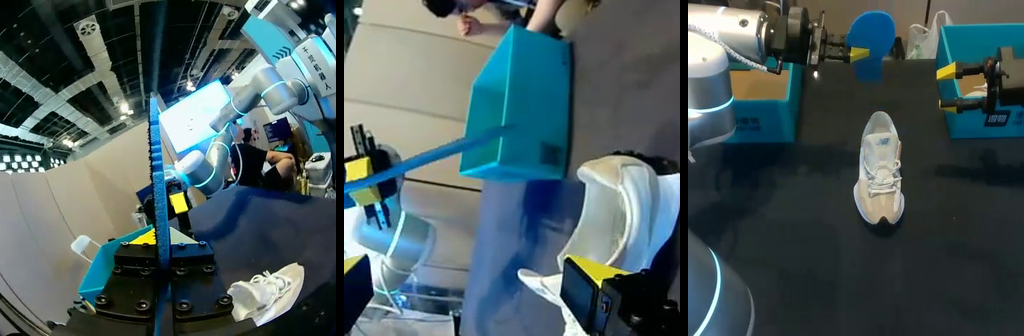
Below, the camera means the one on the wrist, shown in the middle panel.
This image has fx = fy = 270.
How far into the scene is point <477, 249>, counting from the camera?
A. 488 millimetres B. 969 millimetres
B

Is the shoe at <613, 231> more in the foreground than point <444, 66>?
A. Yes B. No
A

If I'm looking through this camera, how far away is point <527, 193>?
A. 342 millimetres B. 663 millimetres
B

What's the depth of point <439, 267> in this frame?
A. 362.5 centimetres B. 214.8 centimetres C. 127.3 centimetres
B

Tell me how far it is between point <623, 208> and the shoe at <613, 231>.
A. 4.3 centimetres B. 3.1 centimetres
B

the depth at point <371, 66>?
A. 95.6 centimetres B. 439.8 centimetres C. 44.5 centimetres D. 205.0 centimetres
D

